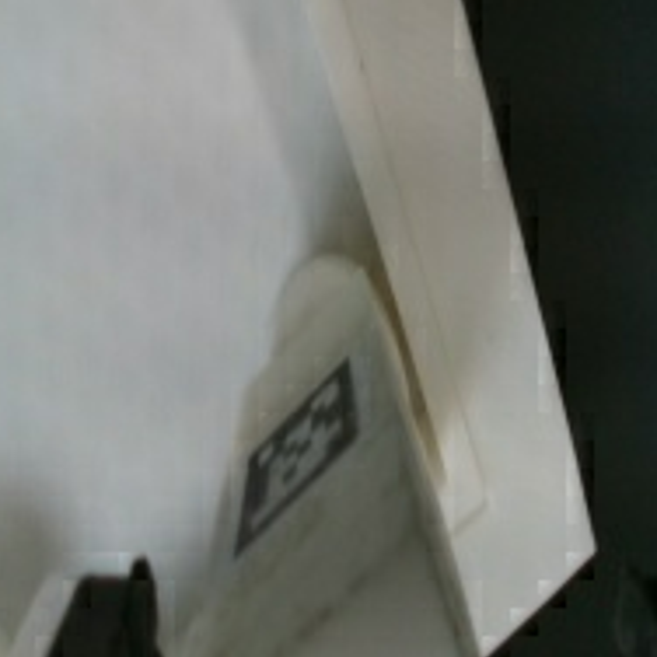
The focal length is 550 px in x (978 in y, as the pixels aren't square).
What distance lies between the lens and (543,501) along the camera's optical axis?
0.126 metres

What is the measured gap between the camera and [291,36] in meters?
0.131

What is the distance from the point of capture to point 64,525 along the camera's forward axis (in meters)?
0.147

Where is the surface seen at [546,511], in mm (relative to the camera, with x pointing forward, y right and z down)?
(127, 51, 24)

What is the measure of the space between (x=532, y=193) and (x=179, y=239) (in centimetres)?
9.0

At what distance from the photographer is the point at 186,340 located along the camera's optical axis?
0.462ft

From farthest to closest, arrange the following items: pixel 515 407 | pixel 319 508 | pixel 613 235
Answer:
pixel 613 235
pixel 515 407
pixel 319 508

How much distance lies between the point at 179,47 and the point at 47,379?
58 mm

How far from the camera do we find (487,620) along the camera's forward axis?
130 mm

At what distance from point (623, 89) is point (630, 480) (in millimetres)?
63

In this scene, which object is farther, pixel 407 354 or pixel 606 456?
pixel 606 456

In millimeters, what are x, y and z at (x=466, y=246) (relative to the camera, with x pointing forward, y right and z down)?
(115, 29, -10)

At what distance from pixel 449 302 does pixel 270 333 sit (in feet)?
0.151

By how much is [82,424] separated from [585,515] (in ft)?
0.407

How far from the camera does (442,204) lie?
11.4 centimetres

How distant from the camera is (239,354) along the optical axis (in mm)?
142

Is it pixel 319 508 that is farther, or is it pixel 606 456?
pixel 606 456

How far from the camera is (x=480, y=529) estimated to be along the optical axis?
0.126m

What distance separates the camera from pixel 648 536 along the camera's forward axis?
0.160 metres

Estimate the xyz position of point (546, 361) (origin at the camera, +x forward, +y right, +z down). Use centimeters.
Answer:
(12.1, 4.8, 0.4)

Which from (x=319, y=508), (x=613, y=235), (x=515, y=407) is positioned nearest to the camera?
(x=319, y=508)

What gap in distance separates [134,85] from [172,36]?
0.037 ft

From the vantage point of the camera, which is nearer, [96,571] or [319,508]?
[319,508]
